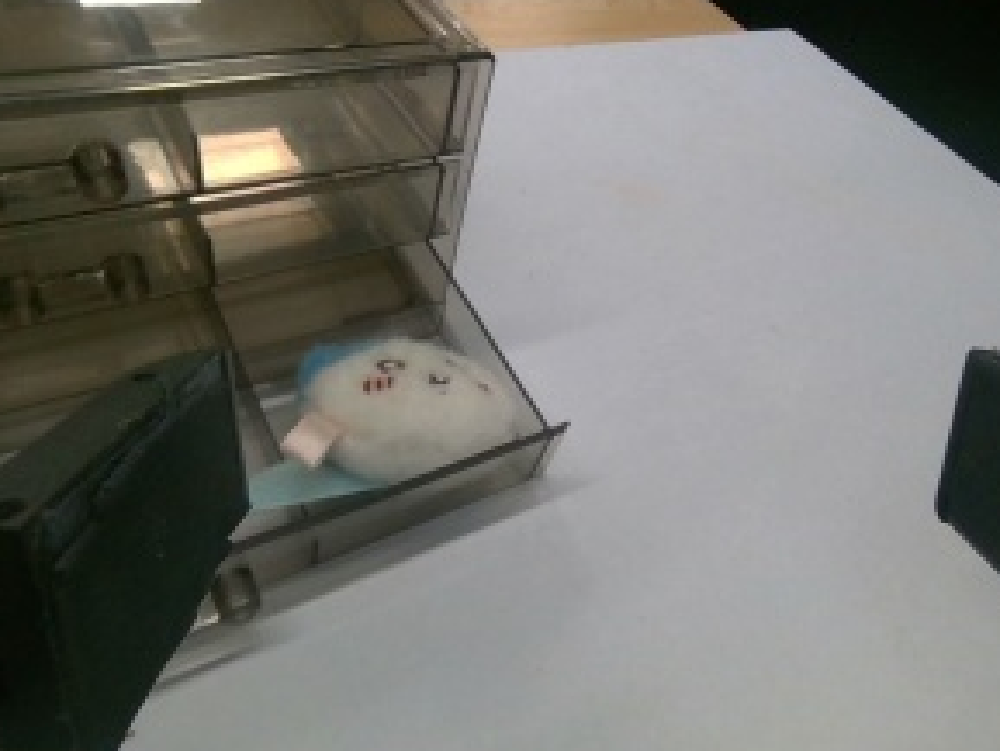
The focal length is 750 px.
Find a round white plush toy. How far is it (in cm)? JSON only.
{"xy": [406, 406], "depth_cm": 20.4}
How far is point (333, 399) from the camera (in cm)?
20.1
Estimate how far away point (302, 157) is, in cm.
20.4
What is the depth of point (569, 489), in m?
0.247
